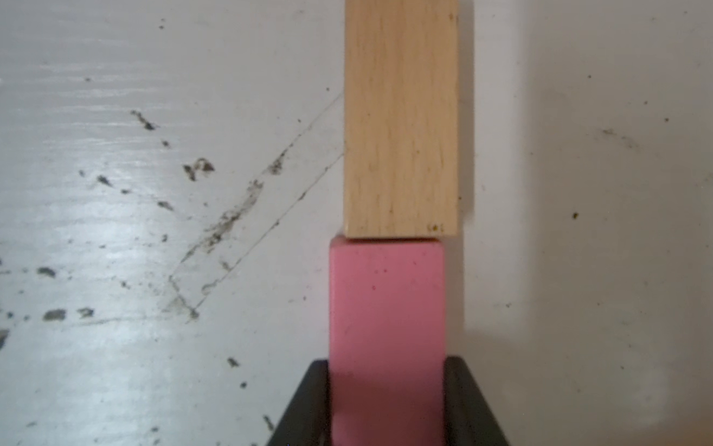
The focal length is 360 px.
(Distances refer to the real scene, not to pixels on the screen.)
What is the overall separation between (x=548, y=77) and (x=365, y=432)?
0.105 metres

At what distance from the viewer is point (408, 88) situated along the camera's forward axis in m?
0.087

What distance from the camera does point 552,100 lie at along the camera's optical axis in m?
0.106

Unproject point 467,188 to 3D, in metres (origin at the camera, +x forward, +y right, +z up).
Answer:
(0.107, 0.034, 0.010)

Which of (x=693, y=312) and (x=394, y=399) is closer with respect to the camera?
(x=394, y=399)

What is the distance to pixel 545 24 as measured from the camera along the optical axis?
104mm

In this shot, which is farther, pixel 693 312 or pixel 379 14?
pixel 693 312

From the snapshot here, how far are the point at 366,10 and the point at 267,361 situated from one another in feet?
0.297

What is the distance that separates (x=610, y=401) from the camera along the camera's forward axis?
11.5 cm

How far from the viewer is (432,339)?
0.090 m

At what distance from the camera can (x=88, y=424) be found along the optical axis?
0.343 ft

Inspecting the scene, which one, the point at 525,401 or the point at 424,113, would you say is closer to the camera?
the point at 424,113

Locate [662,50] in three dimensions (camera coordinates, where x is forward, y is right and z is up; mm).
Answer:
(107, 100, 53)

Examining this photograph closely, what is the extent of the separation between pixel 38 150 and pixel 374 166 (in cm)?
8.7

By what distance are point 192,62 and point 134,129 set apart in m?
0.023

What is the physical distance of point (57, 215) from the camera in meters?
0.099

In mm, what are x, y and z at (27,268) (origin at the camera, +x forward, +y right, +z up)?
(100, -83, -10)

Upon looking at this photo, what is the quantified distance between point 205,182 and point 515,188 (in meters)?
0.089

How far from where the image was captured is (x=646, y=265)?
0.113 m

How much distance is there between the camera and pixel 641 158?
11.0 cm

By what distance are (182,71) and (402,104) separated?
0.197 feet
